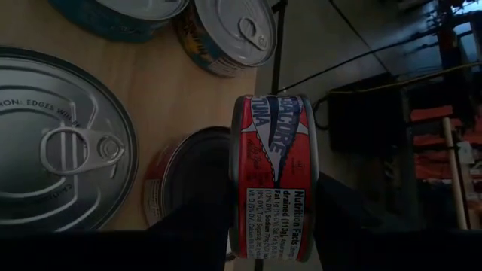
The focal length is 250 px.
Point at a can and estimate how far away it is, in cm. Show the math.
Position in the image: (273, 155)
Edges: (230, 178), (317, 178)
Span in pixels = 317 − 230 = 87 px
Physical span ≈ 3.2 cm
Depth = focal length × physical span ÷ span in pixels = 250 × 3.2 ÷ 87 = 9.2 cm
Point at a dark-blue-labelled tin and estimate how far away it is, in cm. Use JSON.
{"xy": [123, 19], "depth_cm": 13.7}
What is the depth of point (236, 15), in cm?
19.2
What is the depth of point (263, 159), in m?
0.091
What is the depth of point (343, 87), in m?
2.399
